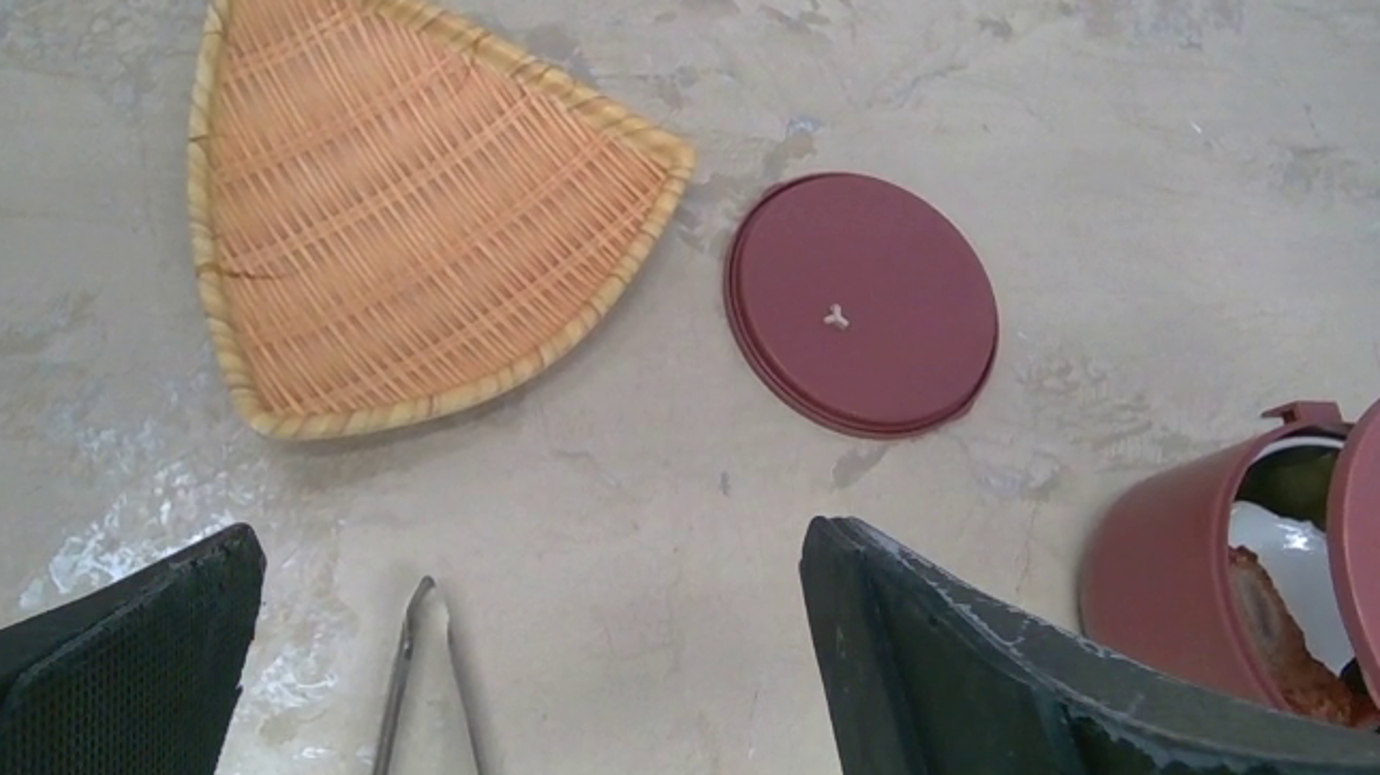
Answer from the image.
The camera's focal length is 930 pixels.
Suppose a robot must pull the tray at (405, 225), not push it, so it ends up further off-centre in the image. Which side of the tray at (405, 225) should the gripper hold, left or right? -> left
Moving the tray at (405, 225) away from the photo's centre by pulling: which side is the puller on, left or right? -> left
